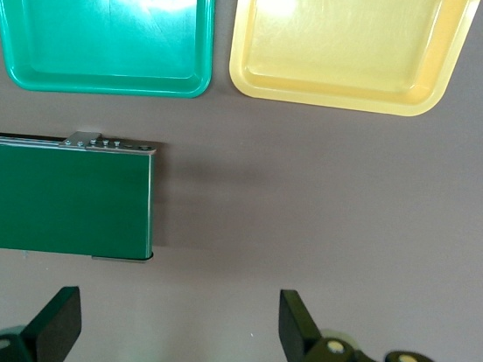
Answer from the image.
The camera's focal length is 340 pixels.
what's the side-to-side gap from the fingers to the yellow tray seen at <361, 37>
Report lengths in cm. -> About 20.4cm right, I think.
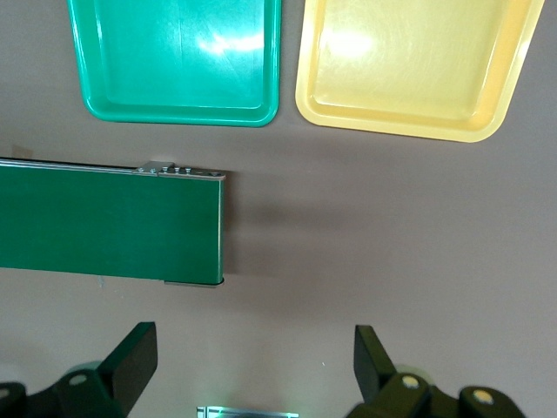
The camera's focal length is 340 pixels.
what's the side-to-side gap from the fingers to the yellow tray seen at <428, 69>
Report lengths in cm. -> About 20.1cm right, I think.
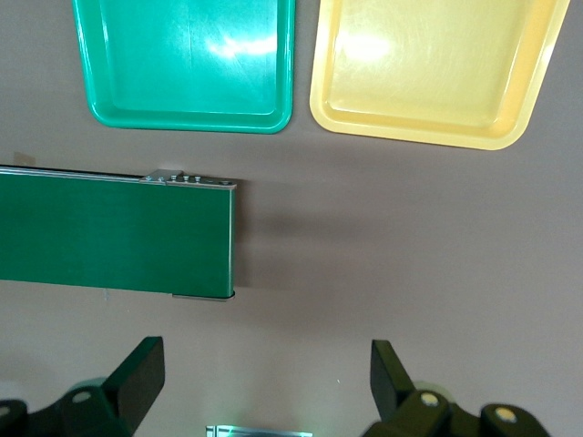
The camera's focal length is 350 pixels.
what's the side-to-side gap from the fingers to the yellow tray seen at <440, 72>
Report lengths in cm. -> About 19.2cm right, I think.
